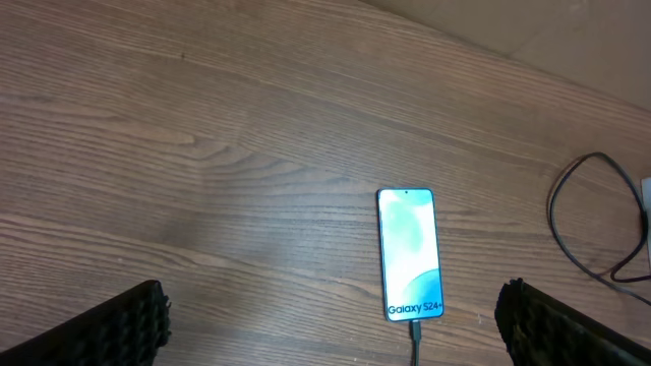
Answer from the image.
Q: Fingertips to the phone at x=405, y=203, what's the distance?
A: 333 mm.
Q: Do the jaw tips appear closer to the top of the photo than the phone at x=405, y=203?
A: No.
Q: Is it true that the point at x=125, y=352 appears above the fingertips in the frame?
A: No.
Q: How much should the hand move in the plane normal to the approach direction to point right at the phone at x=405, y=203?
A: 99 mm right / 132 mm down.
